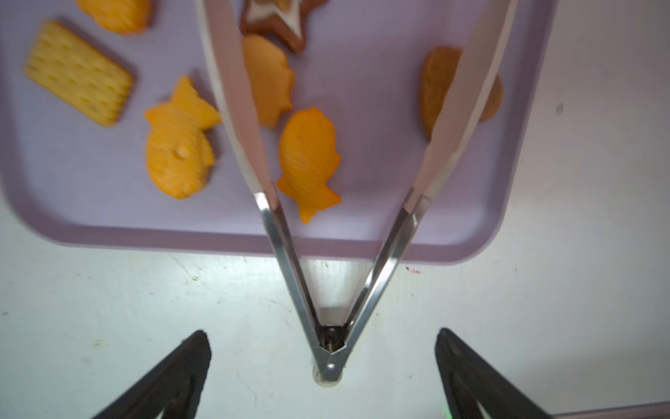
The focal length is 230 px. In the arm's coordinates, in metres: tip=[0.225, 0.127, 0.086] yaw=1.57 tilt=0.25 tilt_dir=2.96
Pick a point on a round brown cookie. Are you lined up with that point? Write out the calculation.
Round brown cookie: at (440, 63)
Going straight down, the gripper lands at: (322, 265)
Offset right in the picture ~ 0.070 m
Offset up in the picture ~ 0.119 m
Picture right, in the arm's axes = (cos(yaw), sin(yaw)) = (cos(1.57), sin(1.57)) = (0.001, 1.000)
Picture up, in the arm's axes = (-sin(yaw), cos(yaw)) = (-1.000, 0.001)
Move = offset right * picture right + offset up * picture up = 0.070 * (0.001, 1.000) + 0.119 * (-1.000, 0.001) = (-0.119, 0.070) m
Goal = tip + move = (0.225, 0.127) + (-0.119, 0.070) = (0.106, 0.197) m
Length of the move = sqrt((-0.119)**2 + 0.070**2) = 0.138 m
Lined up (within 0.02 m)? 0.138 >= 0.02, so no
